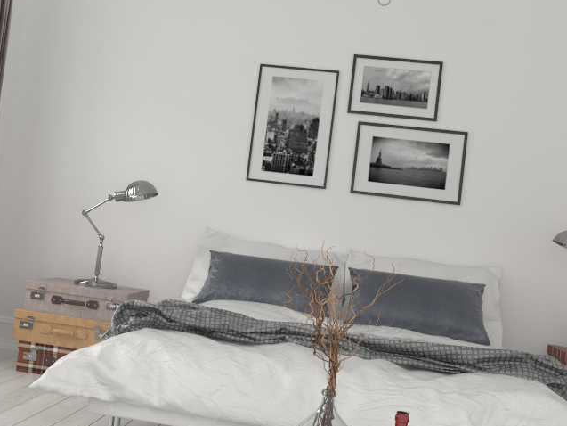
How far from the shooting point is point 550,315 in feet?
17.0

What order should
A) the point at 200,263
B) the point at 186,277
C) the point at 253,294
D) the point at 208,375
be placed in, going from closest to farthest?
1. the point at 208,375
2. the point at 253,294
3. the point at 200,263
4. the point at 186,277

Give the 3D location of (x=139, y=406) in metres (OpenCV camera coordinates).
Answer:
(-0.56, 0.76, 3.09)

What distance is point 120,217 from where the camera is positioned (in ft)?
17.9

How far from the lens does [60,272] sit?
18.0 feet

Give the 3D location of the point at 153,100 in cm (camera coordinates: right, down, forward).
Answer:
(-91, -79, 549)

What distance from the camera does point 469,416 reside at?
2.91 meters

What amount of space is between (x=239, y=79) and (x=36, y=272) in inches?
77.6

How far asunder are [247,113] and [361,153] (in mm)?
827

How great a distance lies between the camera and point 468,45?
17.5 feet

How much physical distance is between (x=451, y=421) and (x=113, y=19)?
3855 millimetres

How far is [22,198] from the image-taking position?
18.1ft

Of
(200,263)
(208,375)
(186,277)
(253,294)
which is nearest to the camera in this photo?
(208,375)

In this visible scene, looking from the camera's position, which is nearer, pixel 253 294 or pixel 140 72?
pixel 253 294

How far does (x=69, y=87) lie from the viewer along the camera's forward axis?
5.54 meters

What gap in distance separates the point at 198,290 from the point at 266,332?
1.47 m

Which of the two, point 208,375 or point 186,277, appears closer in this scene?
point 208,375

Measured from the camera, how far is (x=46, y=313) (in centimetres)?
474

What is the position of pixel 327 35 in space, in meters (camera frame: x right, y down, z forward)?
(0.30, -1.22, 5.40)

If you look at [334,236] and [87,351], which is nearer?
[87,351]

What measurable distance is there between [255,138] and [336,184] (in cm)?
63

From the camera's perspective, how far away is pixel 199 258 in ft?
16.7

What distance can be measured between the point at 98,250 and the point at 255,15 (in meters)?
1.95
